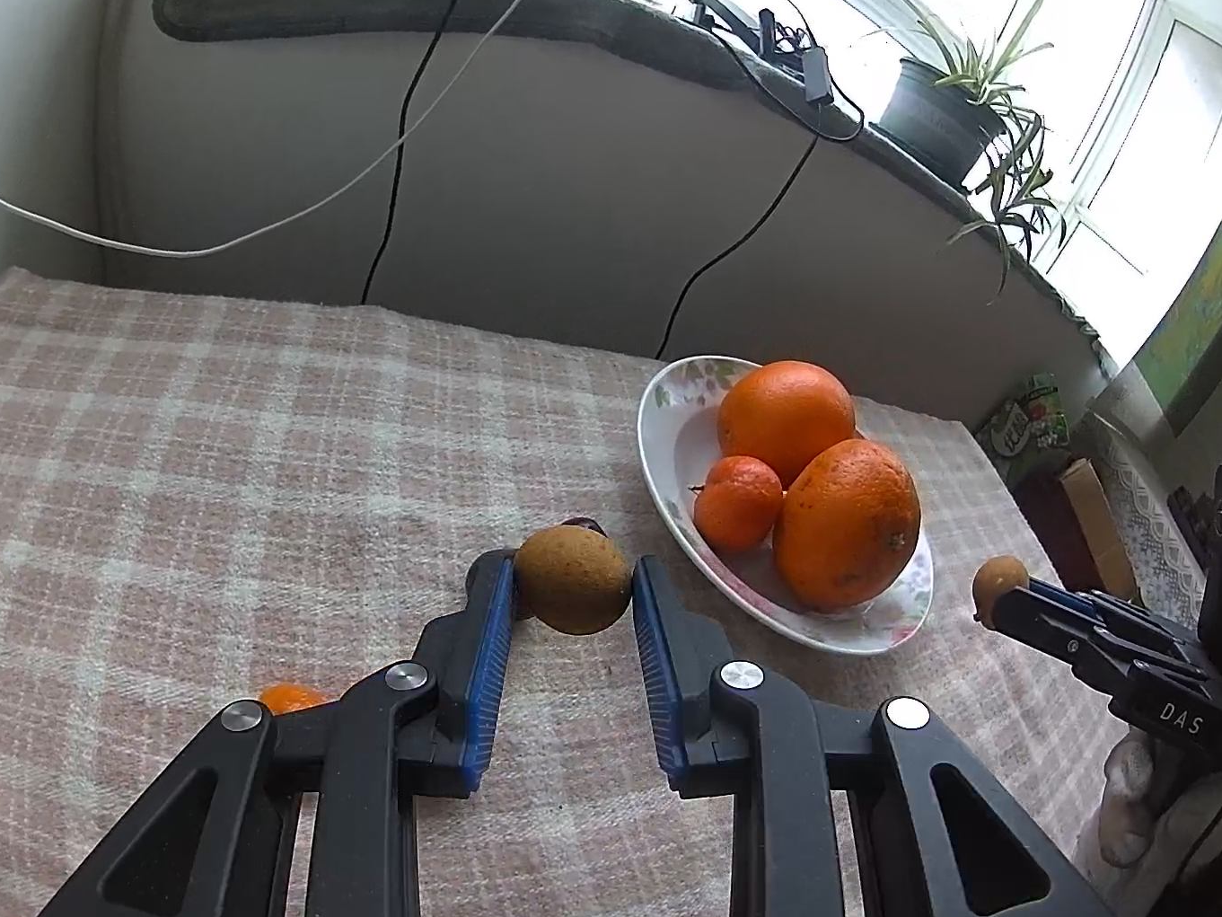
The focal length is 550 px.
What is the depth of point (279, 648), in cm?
14.6
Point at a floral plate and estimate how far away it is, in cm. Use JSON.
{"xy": [666, 454], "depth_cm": 24.1}
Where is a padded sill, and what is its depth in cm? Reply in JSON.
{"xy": [424, 4], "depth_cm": 25.5}
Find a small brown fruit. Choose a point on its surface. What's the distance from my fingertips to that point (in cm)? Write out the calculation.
Where the fingertips would meet: at (572, 574), depth ~ 13.1 cm
Small brown fruit: at (574, 579), depth ~ 11.4 cm
Forward = object depth - fingertip depth = 11.4 - 13.1 = -1.7 cm
Right of the fingertips ~ 0.0 cm
Down from the fingertips ~ -0.3 cm
Distance = sqrt(forward**2 + right**2 + down**2) = sqrt((-1.7)**2 + 0.0**2 + (-0.3)**2) = 1.7 cm
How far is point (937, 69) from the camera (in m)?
0.40
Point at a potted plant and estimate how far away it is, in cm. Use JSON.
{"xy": [953, 103], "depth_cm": 40.5}
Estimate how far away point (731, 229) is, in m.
0.42
